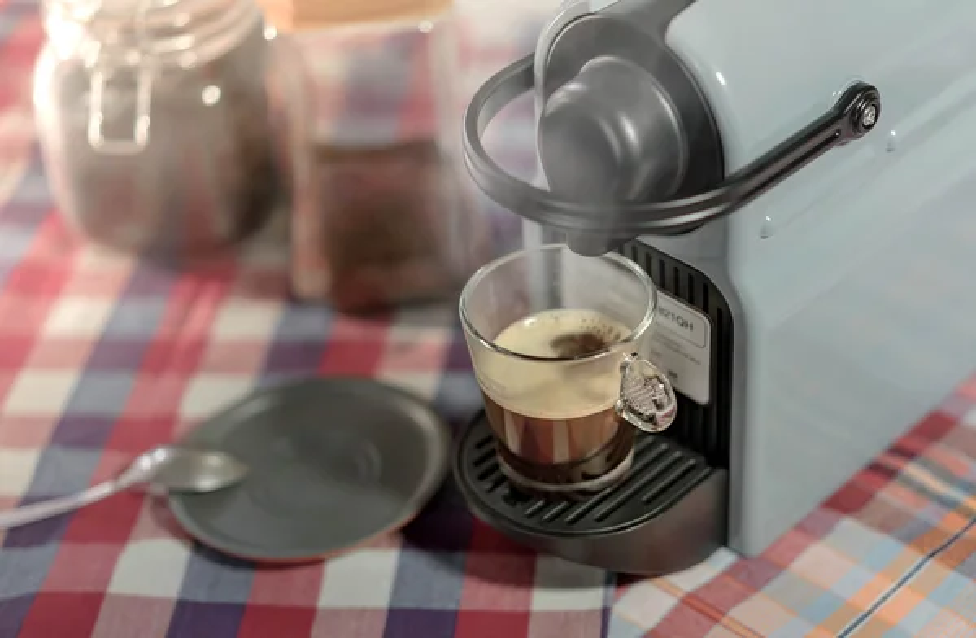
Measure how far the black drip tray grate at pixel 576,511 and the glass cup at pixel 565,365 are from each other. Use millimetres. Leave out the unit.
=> 65
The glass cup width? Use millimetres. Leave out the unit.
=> 60
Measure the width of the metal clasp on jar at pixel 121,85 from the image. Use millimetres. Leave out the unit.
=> 27
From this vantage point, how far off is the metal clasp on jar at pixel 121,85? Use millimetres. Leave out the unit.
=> 930
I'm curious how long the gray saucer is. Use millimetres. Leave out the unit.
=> 117
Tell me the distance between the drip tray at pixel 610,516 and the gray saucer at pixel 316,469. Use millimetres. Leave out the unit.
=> 143
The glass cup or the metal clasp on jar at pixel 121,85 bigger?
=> glass cup
